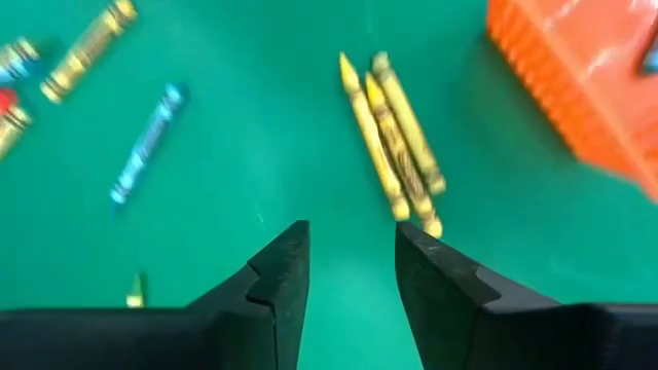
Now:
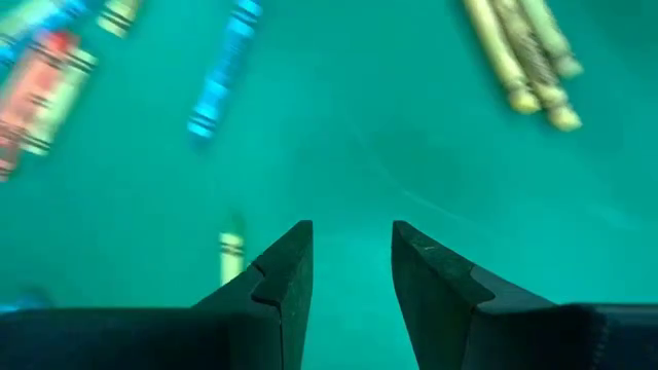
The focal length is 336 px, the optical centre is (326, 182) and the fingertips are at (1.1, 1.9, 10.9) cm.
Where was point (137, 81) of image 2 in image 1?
[66, 144]
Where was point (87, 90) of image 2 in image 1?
[17, 145]
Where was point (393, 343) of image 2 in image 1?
out of view
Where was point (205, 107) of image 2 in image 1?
[126, 177]
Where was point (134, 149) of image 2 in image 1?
[53, 205]
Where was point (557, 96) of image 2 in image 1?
[427, 207]
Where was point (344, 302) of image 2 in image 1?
out of view
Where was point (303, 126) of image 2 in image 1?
[211, 205]
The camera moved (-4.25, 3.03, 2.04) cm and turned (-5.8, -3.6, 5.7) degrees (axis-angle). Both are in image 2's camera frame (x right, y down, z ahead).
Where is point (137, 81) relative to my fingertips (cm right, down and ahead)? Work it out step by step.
In image 1: (66, 144)
Lens distortion: small
With the camera's turn undone = (66, 144) rotated by (5.8, 3.6, -5.7) degrees = (91, 136)
Shift in y = 136 − 81 = 55 px
Pixels from centre = 136 − 182 = -46 px
Depth = (focal length × move down − pixels from centre × move ahead) ÷ shift = (336 × 3.03 − (-46) × 2.04) ÷ 55 = (1018.08 − (-93.84)) ÷ 55 = 1111.92 ÷ 55 = 20.2 cm
Right of the camera = (x − centre x) × depth ÷ focal length = (137 − 326) × 20.2 ÷ 336 = -11.4 cm
Down from the camera = (y − centre y) × depth ÷ focal length = (81 − 182) × 20.2 ÷ 336 = -6.1 cm
Offset = (right, down, depth) − fingertips = (-11.4, -6.1, 20.2) − (1.1, 1.9, 10.9) = (-12.5, -8.0, 9.3) cm
If I closed now, would that point be between the fingertips? no
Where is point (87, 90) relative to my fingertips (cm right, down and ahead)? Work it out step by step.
In image 1: (17, 145)
Lens distortion: small
With the camera's turn undone = (17, 145) rotated by (5.8, 3.6, -5.7) degrees = (47, 142)
Shift in y = 142 − 90 = 52 px
Pixels from centre = 142 − 182 = -40 px
Depth = (focal length × move down − pixels from centre × move ahead) ÷ shift = (336 × 3.03 − (-40) × 2.04) ÷ 52 = (1018.08 − (-81.6)) ÷ 52 = 1099.68 ÷ 52 = 21.1 cm
Right of the camera ≈ -15.2 cm
Down from the camera ≈ -5.8 cm
Offset = (right, down, depth) − fingertips = (-15.2, -5.8, 21.1) − (1.1, 1.9, 10.9) = (-16.3, -7.7, 10.2) cm
If I closed now, would that point be between the fingertips? no
